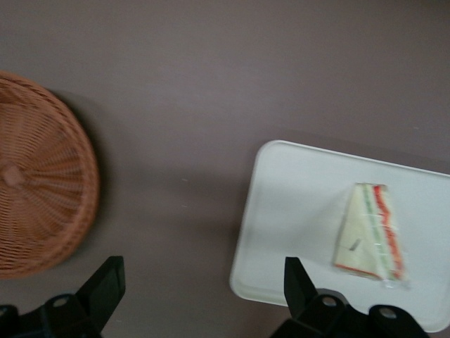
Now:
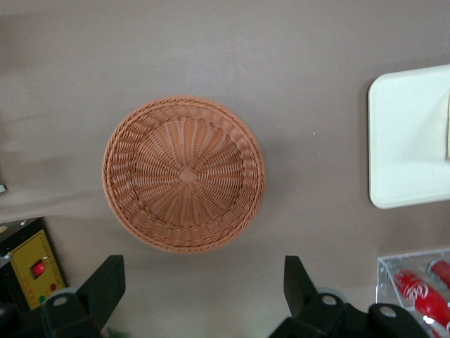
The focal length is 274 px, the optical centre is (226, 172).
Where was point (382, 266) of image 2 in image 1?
out of view
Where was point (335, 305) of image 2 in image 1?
on the gripper
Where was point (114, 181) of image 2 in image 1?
out of view
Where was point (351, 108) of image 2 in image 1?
[236, 166]
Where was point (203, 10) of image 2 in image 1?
out of view
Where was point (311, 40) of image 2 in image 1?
[209, 71]
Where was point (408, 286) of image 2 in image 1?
out of view
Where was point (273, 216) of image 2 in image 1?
hidden
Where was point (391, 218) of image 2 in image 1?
[252, 313]
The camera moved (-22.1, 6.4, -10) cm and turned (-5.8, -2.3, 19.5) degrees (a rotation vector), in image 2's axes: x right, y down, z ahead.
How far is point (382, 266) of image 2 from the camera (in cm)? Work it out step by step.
Match in image 1: out of view, so can't triangulate
Depth by eye ≈ 60.1 cm
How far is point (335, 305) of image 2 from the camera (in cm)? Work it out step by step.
Match in image 1: it moves with the camera, so can't triangulate
Depth by eye ≈ 10.0 cm
